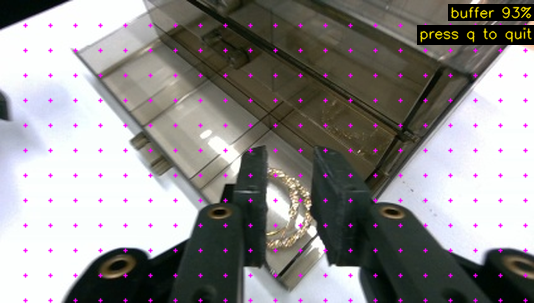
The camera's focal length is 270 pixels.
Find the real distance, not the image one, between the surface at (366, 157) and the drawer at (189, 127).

About 0.126 metres

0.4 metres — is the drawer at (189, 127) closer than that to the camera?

Yes

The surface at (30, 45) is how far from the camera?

About 0.263 metres

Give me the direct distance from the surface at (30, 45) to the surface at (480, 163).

About 0.392 metres

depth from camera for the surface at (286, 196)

About 0.168 metres

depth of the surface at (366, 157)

About 0.132 metres

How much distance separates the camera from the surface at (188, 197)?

About 0.173 metres

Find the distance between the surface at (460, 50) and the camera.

About 0.079 metres

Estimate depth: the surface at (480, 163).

About 0.176 metres

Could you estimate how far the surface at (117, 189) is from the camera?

About 0.178 metres

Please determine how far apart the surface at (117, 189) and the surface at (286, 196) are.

About 0.110 metres

